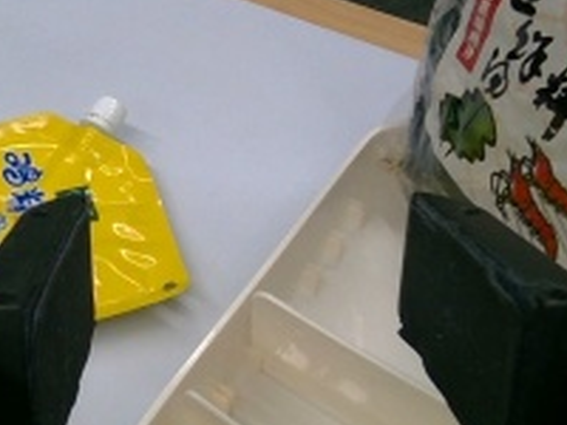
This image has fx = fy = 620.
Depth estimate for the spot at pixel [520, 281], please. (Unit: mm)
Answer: 77
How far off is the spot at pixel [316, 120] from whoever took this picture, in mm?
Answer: 396
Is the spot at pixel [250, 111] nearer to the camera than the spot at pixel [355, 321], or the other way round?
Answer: spot at pixel [355, 321]
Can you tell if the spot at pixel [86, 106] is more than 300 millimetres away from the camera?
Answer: Yes.
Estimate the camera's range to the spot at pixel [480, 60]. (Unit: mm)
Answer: 230
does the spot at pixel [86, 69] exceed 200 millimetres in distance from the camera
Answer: Yes.
